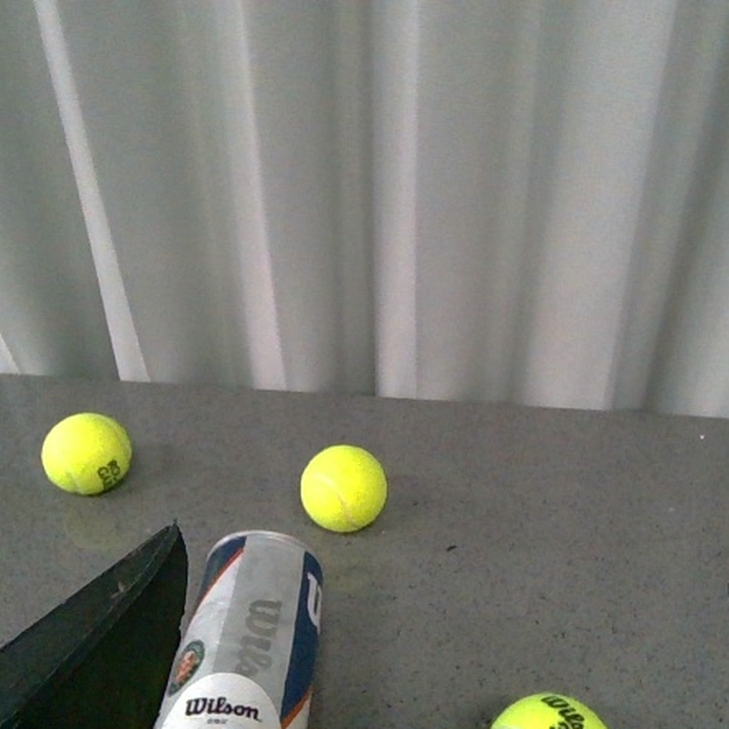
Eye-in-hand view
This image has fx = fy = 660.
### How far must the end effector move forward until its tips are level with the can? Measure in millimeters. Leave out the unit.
114

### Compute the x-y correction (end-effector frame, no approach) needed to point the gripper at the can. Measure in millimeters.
left 85; down 212

